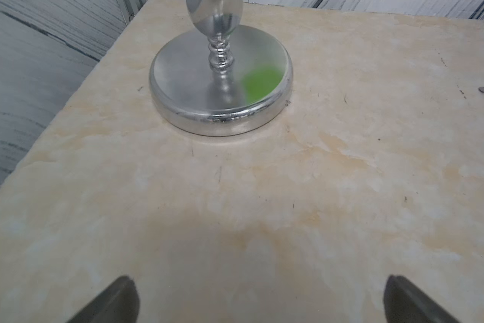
how far ahead of the gripper tips is the polished chrome stand at column 219, row 104 along its axis
(Unit: millimeters) Digits only.
140

how do i move the hand so it points straight at the polished chrome stand at column 219, row 104, left/right and up/down
(Unit: millimeters)
left by 28; up by 16

